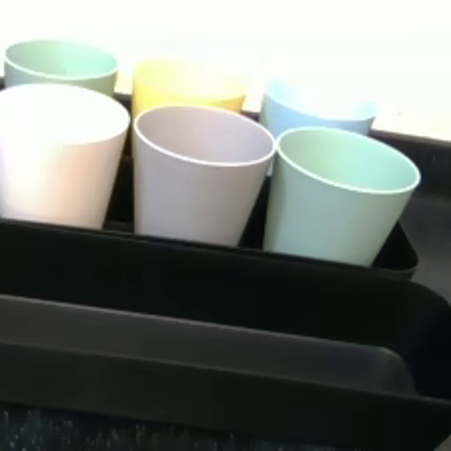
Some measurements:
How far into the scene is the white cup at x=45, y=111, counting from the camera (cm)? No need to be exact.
36
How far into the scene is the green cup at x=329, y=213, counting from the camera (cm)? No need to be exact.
33
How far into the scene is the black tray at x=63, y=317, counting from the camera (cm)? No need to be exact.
34
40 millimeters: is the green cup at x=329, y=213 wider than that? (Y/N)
Y
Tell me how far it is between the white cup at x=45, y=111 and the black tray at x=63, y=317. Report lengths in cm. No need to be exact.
12
